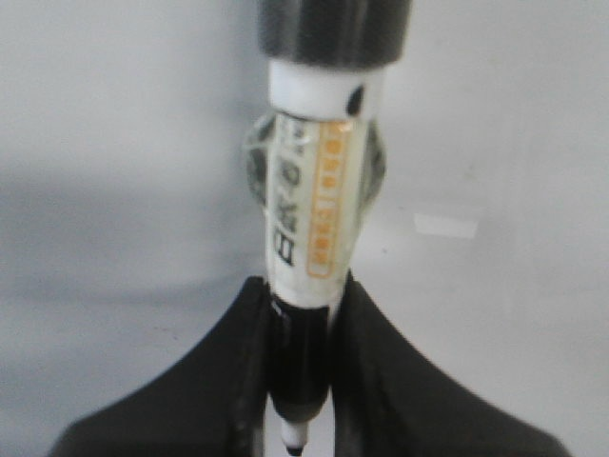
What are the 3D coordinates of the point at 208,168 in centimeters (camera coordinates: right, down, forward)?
(-2.3, -0.9, 11.2)

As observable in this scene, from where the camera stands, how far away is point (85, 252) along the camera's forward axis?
0.400 ft

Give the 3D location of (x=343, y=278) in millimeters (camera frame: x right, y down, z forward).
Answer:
(7, 14, 90)

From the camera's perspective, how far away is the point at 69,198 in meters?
0.114

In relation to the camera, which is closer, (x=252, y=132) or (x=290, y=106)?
(x=290, y=106)

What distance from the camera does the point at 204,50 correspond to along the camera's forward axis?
0.100 meters

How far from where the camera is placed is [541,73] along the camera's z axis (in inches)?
4.10

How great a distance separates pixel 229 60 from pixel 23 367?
0.386 feet

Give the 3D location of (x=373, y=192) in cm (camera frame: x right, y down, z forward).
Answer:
(1.3, -0.3, 8.9)

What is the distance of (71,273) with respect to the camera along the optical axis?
0.126 metres

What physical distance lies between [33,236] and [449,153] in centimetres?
10.6

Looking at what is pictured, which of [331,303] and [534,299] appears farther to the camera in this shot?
[534,299]

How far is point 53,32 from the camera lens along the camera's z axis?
0.317 feet

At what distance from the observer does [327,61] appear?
2.51 inches

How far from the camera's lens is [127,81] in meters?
0.102

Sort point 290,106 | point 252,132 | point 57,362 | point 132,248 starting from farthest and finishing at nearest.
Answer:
point 57,362 → point 132,248 → point 252,132 → point 290,106

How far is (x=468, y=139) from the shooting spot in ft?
0.366

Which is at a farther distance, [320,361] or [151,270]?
[151,270]

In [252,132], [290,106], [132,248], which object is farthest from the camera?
[132,248]

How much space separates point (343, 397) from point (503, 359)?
7.3cm

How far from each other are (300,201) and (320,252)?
11 mm

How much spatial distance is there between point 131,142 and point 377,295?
2.95 inches

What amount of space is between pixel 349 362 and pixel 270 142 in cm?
4.3
